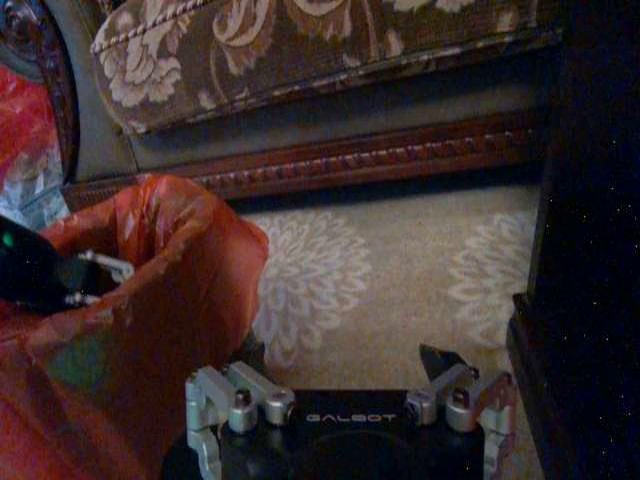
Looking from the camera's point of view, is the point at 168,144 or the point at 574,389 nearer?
the point at 574,389

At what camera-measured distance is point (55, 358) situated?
239 mm

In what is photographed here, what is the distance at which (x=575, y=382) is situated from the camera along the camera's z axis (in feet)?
1.138

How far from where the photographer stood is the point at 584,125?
1.098 ft

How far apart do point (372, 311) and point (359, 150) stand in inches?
11.91

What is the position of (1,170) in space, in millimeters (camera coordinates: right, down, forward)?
(-938, -165, 943)

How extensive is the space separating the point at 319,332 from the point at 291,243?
0.889ft

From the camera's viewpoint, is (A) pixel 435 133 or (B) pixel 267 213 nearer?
(A) pixel 435 133

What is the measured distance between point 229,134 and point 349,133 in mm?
300

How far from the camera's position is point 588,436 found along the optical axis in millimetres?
308

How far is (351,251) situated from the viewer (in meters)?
0.753

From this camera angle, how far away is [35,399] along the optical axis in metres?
0.245

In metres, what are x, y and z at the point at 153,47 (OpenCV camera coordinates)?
(-0.354, -0.310, 0.672)

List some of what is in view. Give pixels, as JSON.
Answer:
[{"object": "bag", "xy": [203, 300]}]

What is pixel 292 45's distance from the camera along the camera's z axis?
618 mm

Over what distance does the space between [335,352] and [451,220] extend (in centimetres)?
38.3

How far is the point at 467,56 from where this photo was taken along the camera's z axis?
0.576 metres

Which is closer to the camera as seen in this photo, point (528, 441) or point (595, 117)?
point (595, 117)
